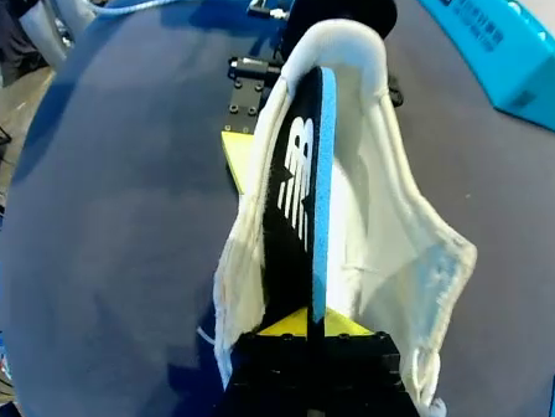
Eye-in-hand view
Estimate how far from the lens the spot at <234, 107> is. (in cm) The camera is 16 centimeters from the spot at <234, 107>.
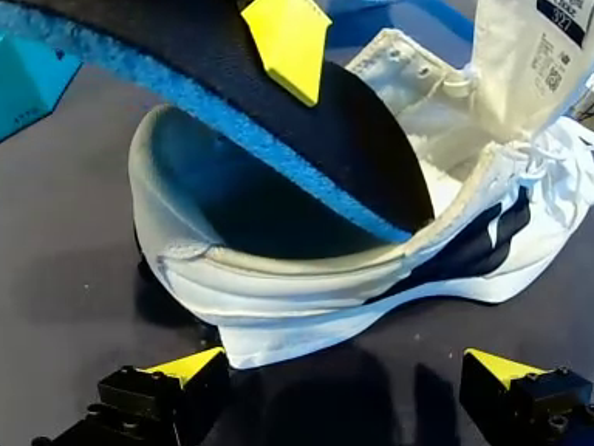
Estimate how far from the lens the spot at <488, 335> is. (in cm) The camera is 16 centimeters from the spot at <488, 335>.
